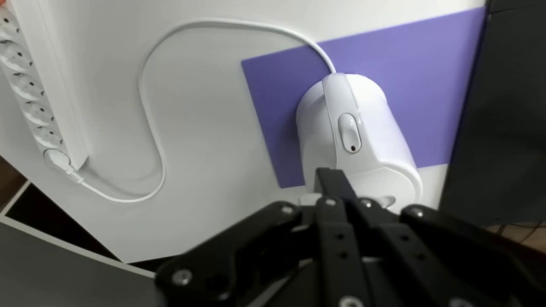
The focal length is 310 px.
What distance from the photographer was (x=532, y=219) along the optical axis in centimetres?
61.8

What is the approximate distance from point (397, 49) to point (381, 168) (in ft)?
0.621

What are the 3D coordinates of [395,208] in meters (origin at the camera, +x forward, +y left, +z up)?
(0.345, -0.133, -0.059)

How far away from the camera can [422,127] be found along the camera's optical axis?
1.604ft

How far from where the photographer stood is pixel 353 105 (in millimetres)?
290

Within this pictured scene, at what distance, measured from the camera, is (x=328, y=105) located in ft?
1.014

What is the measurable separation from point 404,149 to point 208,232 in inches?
18.61

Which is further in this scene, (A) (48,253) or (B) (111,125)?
(A) (48,253)

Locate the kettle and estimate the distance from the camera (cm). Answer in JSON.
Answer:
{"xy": [386, 128], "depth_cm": 34.6}

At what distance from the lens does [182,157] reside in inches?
21.09

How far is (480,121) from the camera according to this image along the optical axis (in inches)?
18.65

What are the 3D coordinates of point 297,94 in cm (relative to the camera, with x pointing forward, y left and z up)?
(45.2, -3.3, 8.8)

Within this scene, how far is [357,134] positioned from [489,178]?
1.320 ft

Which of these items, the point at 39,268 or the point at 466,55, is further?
the point at 39,268

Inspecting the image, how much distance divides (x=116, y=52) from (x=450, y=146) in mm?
524

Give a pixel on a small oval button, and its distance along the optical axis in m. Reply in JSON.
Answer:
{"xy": [350, 133], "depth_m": 0.289}

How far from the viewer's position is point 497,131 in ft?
1.593

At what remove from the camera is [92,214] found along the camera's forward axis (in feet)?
2.097

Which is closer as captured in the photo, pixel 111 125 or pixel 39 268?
pixel 111 125
